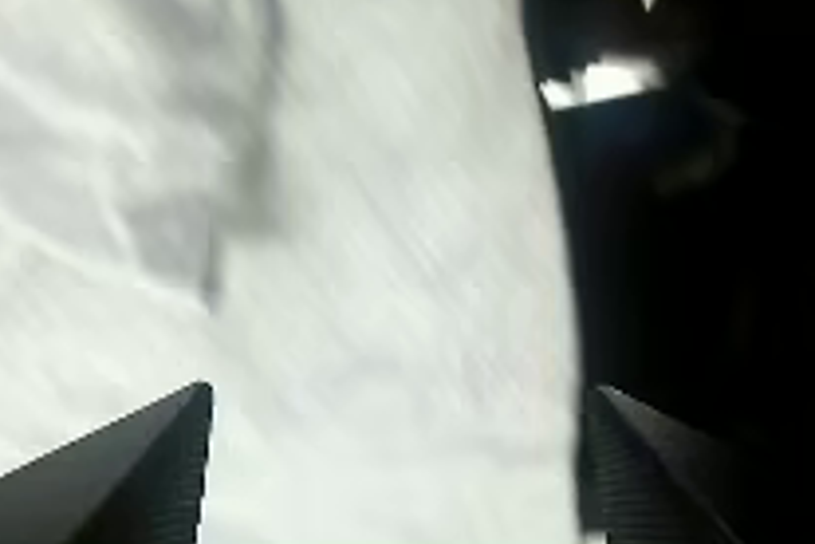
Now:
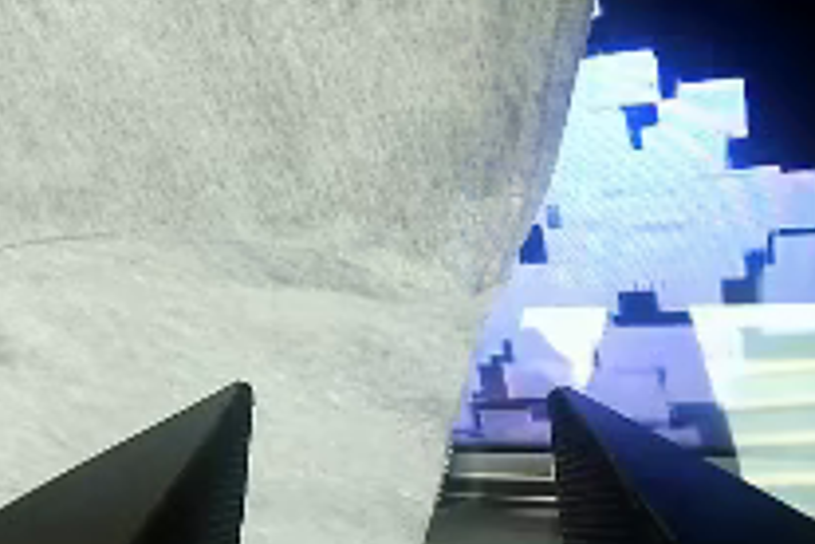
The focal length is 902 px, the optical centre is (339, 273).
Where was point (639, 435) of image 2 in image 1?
on the gripper
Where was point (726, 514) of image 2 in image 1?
on the gripper
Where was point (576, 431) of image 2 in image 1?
on the gripper
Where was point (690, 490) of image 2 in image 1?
on the gripper
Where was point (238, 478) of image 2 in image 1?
on the gripper
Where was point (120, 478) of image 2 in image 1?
on the gripper
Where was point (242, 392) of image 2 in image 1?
on the gripper
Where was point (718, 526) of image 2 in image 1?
on the gripper
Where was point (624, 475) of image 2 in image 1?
on the gripper
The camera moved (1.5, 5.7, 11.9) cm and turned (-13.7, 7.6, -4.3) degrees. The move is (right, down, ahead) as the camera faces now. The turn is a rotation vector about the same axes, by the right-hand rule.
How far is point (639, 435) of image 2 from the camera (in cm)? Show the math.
Same point in image 1: it moves with the camera, so can't triangulate
Depth ≈ 14.2 cm
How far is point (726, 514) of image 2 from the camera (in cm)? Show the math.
Same point in image 1: it moves with the camera, so can't triangulate
Depth ≈ 11.3 cm
